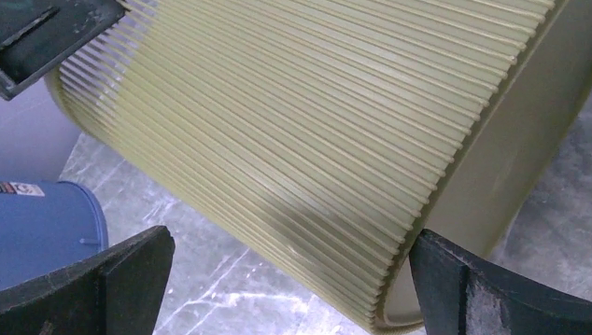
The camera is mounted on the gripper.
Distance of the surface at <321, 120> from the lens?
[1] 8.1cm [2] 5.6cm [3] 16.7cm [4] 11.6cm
3

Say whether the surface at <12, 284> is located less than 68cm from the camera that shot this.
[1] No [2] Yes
2

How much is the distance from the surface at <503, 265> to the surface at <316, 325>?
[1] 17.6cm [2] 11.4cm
1

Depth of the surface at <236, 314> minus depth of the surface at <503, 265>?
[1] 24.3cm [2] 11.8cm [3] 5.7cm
2

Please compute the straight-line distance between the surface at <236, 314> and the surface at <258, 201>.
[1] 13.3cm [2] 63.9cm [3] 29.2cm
3

